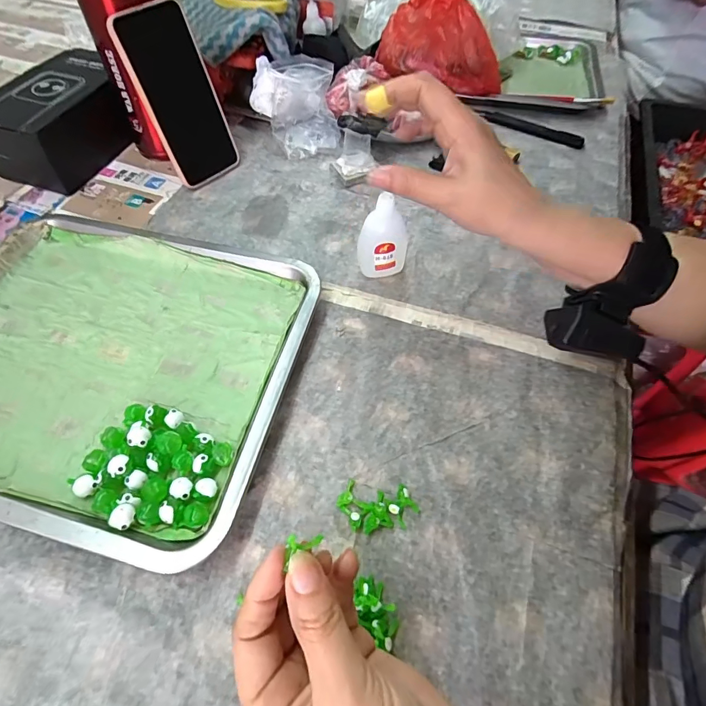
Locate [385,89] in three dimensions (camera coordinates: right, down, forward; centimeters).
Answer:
(1.9, -16.2, 25.8)

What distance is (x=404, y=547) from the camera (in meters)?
0.282

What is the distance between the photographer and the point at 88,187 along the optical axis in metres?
0.467

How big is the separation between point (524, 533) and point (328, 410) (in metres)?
0.153

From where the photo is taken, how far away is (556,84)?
619mm

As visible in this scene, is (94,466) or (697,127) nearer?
(94,466)

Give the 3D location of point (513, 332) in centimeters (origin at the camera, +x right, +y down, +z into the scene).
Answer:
(13.6, -1.9, 37.6)

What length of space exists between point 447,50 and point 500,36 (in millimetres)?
141

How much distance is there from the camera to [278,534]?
28.3 centimetres

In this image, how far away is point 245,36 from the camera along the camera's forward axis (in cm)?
48.9

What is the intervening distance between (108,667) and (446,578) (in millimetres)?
201

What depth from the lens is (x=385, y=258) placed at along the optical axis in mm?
390

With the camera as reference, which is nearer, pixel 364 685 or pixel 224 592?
pixel 364 685

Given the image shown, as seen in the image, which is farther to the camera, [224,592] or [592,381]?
[592,381]

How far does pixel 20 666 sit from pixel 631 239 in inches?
18.01

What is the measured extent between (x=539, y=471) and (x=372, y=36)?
612 mm

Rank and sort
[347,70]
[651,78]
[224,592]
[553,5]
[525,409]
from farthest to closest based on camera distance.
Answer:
[651,78] → [553,5] → [347,70] → [525,409] → [224,592]

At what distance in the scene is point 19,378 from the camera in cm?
33.5

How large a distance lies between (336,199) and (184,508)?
1.118 ft

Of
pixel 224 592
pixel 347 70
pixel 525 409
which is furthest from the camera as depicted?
pixel 347 70

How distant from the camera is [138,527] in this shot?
27.0cm

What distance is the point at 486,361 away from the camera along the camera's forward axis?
0.361m

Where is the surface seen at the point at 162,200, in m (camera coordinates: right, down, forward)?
(-0.212, -0.170, 0.458)
